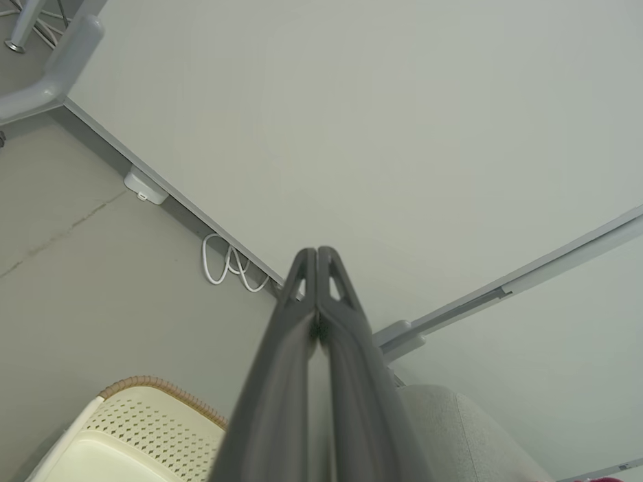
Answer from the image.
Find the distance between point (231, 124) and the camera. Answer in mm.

652 mm.

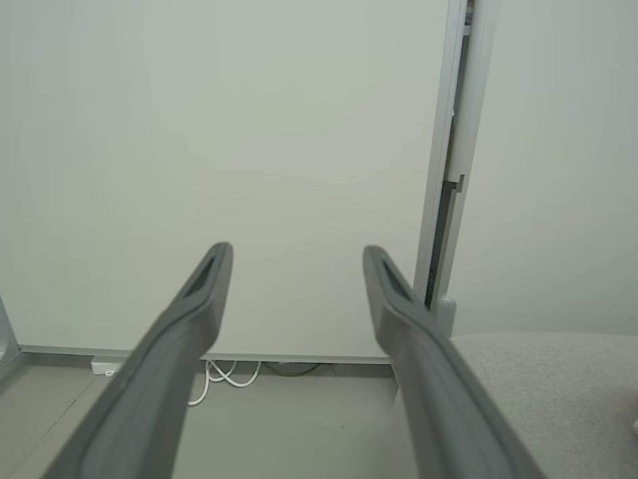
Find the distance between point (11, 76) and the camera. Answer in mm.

551 mm.

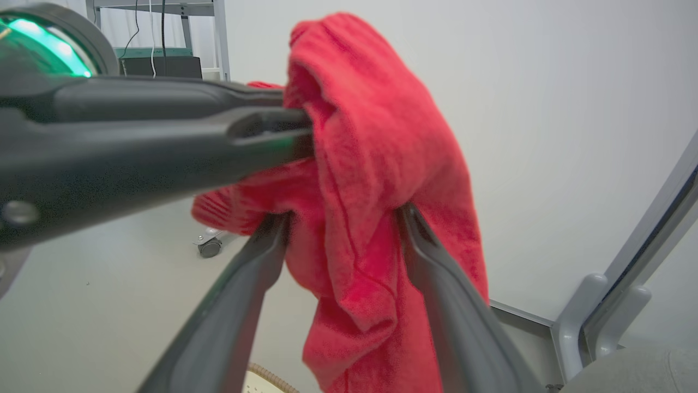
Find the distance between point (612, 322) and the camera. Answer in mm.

543 mm.

